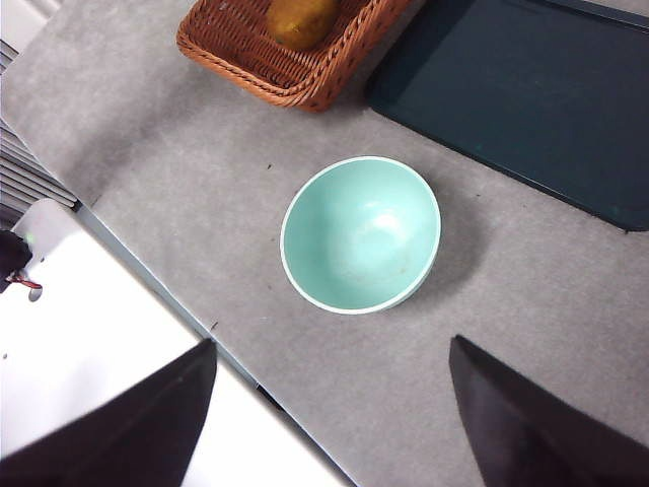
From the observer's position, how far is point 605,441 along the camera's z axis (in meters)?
0.073

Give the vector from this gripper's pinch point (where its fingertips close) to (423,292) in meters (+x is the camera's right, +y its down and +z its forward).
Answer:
(0.069, 0.009, 0.229)

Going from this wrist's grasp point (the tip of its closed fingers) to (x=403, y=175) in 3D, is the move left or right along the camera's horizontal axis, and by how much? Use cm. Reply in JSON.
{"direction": "right", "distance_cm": 5.1}

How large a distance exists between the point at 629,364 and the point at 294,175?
29.8 centimetres

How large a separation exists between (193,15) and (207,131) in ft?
0.367

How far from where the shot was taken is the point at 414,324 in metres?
0.346

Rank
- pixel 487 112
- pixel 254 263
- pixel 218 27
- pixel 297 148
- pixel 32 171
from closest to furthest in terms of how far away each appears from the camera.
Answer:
pixel 487 112 → pixel 254 263 → pixel 297 148 → pixel 218 27 → pixel 32 171

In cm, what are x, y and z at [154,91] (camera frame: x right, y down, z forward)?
(-20.6, -17.4, 53.1)

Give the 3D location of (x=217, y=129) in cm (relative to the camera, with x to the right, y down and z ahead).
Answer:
(-12.0, -11.8, 47.9)

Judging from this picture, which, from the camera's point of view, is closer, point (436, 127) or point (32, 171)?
point (436, 127)

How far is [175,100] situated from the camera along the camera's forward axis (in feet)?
1.685

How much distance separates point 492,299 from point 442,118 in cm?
16.1

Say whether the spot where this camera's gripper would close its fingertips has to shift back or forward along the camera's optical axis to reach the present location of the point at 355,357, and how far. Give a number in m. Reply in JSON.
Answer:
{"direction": "forward", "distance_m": 0.228}

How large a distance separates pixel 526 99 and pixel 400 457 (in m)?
0.290

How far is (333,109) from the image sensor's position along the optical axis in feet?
1.438

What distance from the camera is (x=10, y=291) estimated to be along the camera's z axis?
0.498 m

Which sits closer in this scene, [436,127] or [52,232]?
[436,127]

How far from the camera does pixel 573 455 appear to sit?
7.0cm

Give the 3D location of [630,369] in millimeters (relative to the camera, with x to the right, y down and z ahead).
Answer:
(188, 81, 290)

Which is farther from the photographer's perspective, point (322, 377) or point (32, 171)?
point (32, 171)

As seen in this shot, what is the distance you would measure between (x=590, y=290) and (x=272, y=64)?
1.177 feet

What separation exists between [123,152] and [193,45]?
0.153 metres

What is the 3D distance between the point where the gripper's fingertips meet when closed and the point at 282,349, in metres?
0.260

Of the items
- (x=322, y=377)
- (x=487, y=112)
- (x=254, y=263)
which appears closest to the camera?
(x=322, y=377)

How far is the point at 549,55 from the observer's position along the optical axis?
1.239ft

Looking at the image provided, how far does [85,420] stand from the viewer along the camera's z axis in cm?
8.2

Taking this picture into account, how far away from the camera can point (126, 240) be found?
1.530 ft
